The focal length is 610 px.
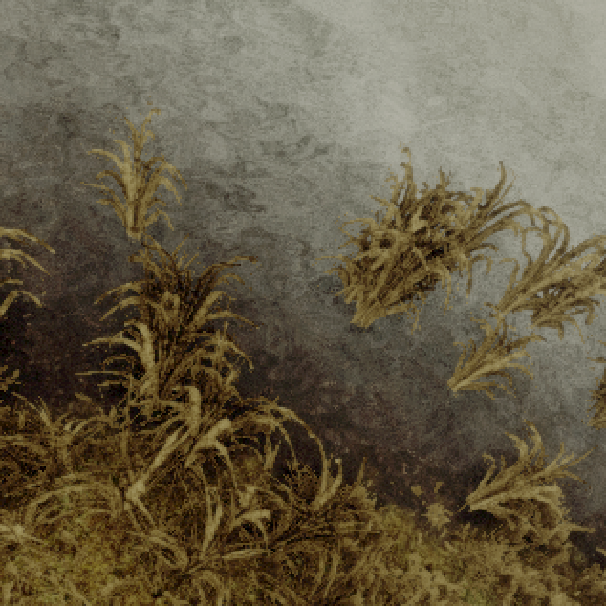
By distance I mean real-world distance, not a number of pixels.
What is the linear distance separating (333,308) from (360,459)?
62.2 inches

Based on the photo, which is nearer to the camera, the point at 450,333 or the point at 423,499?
the point at 423,499

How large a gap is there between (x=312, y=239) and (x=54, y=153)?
2.62m

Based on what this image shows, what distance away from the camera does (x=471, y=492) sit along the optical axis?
5.67 m

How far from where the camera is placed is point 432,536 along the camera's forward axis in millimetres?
5338

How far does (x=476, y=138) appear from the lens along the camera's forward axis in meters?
8.38

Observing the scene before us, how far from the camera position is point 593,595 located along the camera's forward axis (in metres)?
5.40

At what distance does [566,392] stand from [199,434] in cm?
440

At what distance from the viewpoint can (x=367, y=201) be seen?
7157mm

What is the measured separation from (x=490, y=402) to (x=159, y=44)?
547 cm

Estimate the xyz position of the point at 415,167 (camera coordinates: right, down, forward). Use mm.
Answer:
(1446, -1678, 7701)

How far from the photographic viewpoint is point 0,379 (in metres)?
4.55

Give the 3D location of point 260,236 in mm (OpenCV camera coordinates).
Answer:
(-405, -669, 6440)

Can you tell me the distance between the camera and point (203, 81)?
7.28 metres

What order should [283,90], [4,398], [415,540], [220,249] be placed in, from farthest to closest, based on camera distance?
[283,90] > [220,249] > [415,540] > [4,398]

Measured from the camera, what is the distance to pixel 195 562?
13.2 ft

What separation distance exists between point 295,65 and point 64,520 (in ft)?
19.4

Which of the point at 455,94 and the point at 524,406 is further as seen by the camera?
the point at 455,94

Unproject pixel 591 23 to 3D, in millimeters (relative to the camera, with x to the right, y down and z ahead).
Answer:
(5213, -4969, 10904)

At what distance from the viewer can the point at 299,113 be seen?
7517mm

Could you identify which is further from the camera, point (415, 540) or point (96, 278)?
point (96, 278)

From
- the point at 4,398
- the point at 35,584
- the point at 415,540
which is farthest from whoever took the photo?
the point at 415,540

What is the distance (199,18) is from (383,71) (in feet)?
8.02
